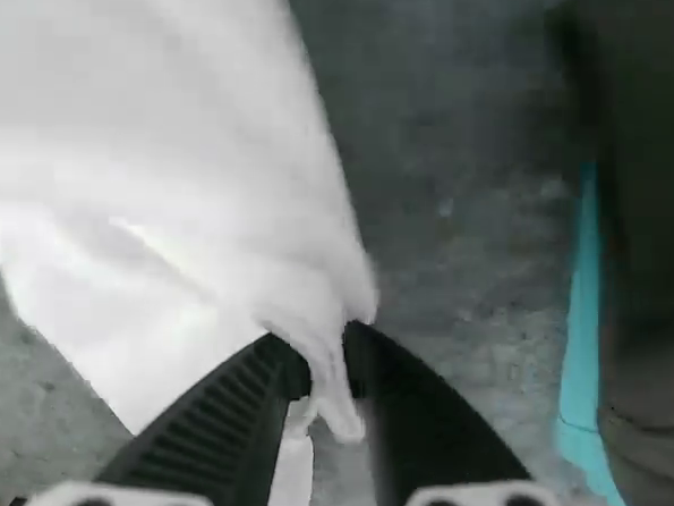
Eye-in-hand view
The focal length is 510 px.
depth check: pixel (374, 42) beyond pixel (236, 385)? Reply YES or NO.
YES

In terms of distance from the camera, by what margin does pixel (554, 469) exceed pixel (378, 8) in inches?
3.0 inches

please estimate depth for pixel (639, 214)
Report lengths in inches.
4.7 inches

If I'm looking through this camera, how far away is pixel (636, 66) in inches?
4.4 inches

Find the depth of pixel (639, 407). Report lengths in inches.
5.2 inches

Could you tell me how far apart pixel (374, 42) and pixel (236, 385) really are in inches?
3.6 inches

